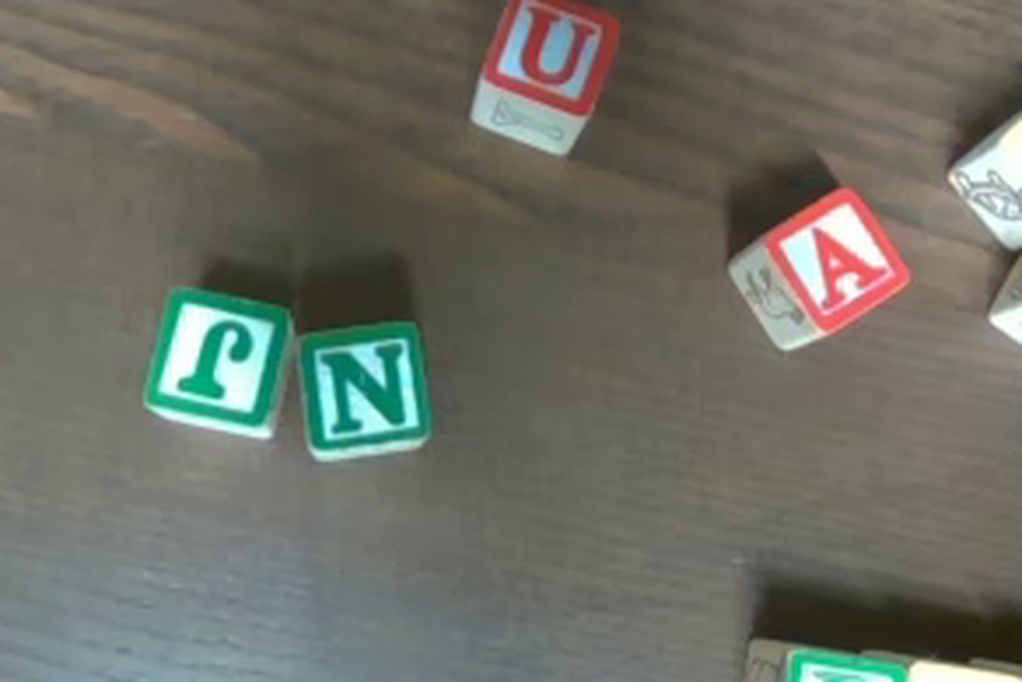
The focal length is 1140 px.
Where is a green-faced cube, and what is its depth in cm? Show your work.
Position in the image: (222, 341)
Endpoints: (207, 424), (235, 297)
Size in pixels = √((235 − 207)² + (424 − 297)²) = 130 px
Real size ≈ 3.1 cm
Depth = focal length × real size / size in pixels = 1140 × 3.1 / 130 = 27.2 cm
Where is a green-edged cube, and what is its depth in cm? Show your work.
Position in the image: (362, 365)
Endpoints: (358, 331), (373, 452)
Size in pixels = √((373 − 358)² + (452 − 331)²) = 122 px
Real size ≈ 2.9 cm
Depth = focal length × real size / size in pixels = 1140 × 2.9 / 122 = 27.1 cm
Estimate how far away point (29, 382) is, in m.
0.297
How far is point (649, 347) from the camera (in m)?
0.313
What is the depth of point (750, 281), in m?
0.307
